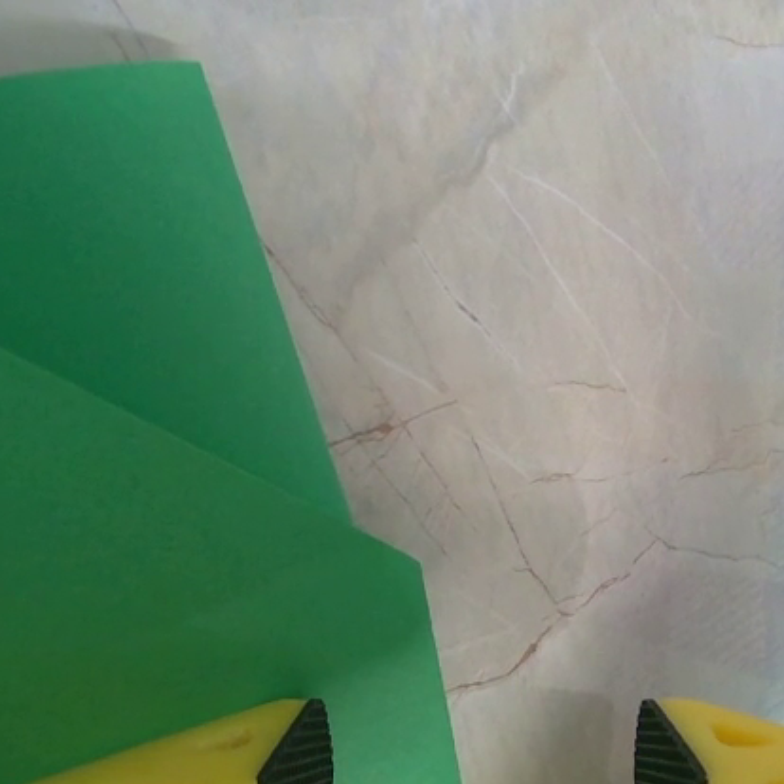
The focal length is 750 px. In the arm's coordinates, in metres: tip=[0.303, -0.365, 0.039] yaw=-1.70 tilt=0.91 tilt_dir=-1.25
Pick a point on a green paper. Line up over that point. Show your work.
Green paper: at (65, 213)
Where the gripper would land: (396, 704)
Gap right in the picture ≈ -0.038 m
Gap up in the picture ≈ 0.061 m
Picture right, in the arm's axes = (cos(yaw), sin(yaw)) = (cos(-1.70), sin(-1.70)) = (-0.129, -0.992)
Picture up, in the arm's axes = (-sin(yaw), cos(yaw)) = (0.992, -0.129)
Move = gap right · picture right + gap up · picture up = -0.038 · (-0.129, -0.992) + 0.061 · (0.992, -0.129) = (0.065, 0.030) m
Target = tip + move = (0.303, -0.365) + (0.065, 0.030) = (0.368, -0.335) m
Distance to move = √(0.065² + 0.030²) = 0.072 m
Already lined up (within 0.02 m)? 0.072 ≥ 0.02, so no
